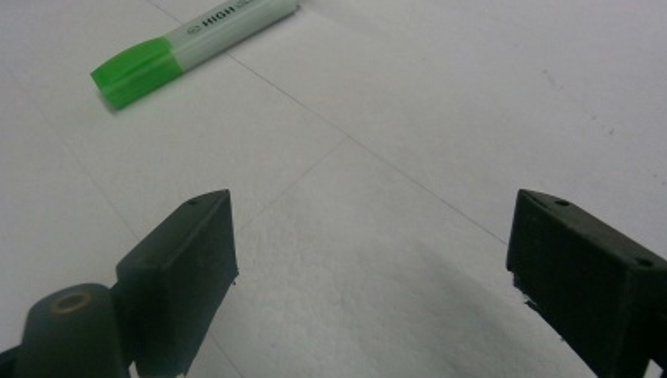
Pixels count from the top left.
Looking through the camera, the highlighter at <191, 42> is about 0.19 metres away.
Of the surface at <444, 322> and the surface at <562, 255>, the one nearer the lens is the surface at <562, 255>.
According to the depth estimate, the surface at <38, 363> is 0.05 metres from the camera.
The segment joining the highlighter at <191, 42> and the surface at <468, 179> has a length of 0.15 metres.
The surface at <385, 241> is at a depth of 0.14 metres.
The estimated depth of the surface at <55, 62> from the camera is 0.22 metres.
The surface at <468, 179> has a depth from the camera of 0.15 metres.
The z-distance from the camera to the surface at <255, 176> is 0.16 metres.
